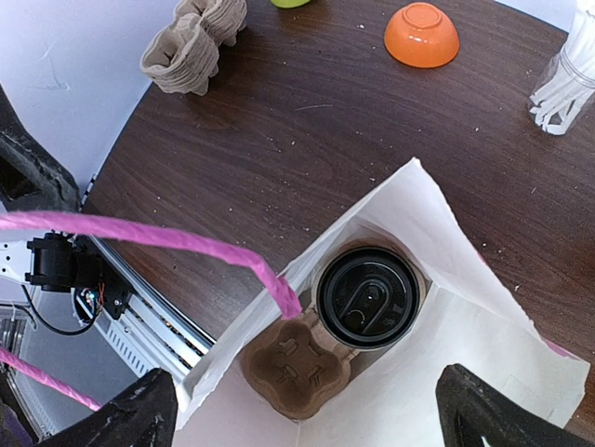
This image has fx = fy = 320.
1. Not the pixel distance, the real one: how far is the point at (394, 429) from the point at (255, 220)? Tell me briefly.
About 31.7cm, straight-line.
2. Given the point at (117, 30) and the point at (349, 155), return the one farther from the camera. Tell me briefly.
The point at (117, 30) is farther.
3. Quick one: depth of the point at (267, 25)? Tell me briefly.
I'd say 50.1cm.
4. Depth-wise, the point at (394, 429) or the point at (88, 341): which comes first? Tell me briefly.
I'd say the point at (394, 429).
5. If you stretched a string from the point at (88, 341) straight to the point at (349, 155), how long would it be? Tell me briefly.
It comes to 54.9cm.
